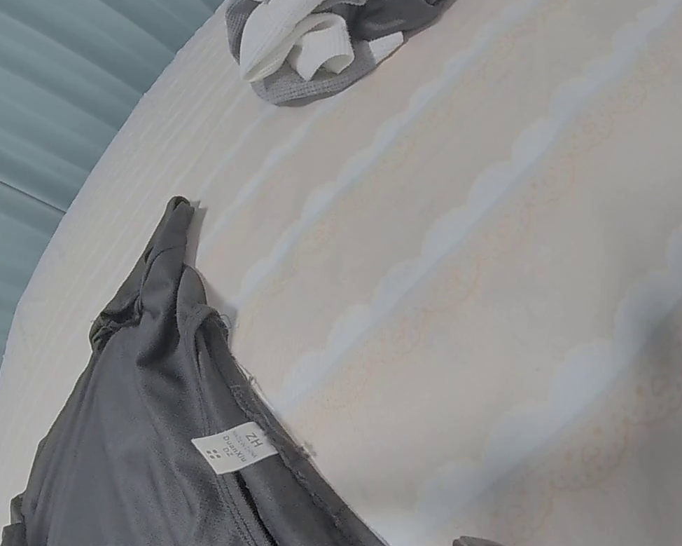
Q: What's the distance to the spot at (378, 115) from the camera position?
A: 0.215 metres
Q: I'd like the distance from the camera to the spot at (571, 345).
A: 0.105 metres
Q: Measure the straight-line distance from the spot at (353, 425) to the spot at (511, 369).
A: 0.061 metres
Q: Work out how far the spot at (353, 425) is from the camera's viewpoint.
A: 0.131 metres
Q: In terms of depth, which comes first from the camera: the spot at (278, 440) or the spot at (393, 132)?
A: the spot at (278, 440)
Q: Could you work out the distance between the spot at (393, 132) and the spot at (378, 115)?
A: 0.023 metres
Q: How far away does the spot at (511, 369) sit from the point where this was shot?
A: 0.112 metres
